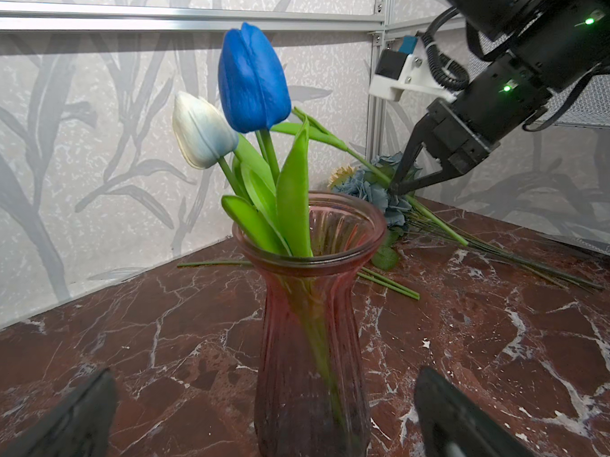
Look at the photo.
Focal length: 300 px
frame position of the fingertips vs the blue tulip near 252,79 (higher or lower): lower
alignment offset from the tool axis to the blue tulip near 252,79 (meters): 0.00 left / 0.08 up
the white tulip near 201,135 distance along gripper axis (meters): 0.11
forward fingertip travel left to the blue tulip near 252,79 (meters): 0.07
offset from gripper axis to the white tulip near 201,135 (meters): 0.04 left / 0.05 up
